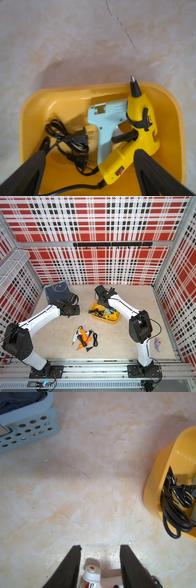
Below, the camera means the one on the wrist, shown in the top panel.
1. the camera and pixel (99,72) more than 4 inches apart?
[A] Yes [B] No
A
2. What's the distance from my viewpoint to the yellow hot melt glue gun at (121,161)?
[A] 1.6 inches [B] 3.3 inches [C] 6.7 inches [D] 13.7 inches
C
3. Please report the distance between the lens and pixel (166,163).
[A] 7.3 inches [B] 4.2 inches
A
